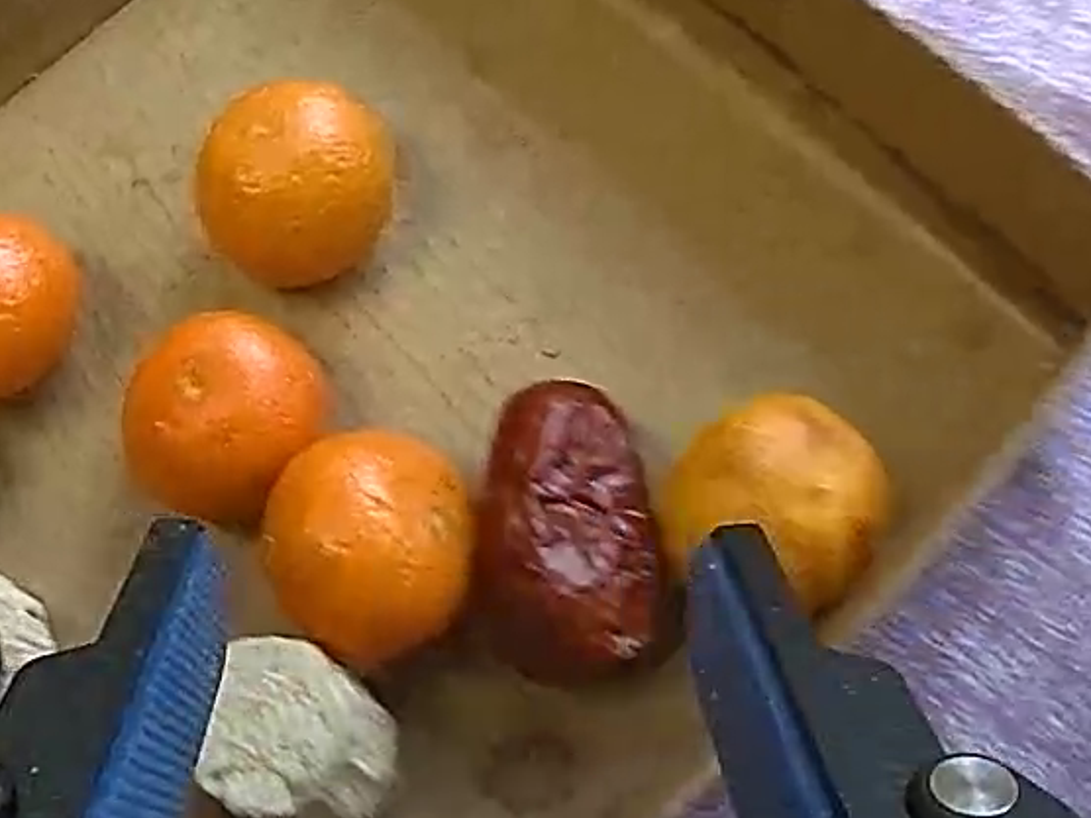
In the photo, is the shallow cardboard tray at (862, 44) further right or further left than the orange at (365, 548)?
Answer:
Right.
is the orange at (365, 548) too wide for a gripper opening of 5 centimetres? (yes/no)
Answer:
No.
In the image, going from the shallow cardboard tray at (862, 44) to the orange at (365, 548), is the direction up or down?
Answer:
Down.
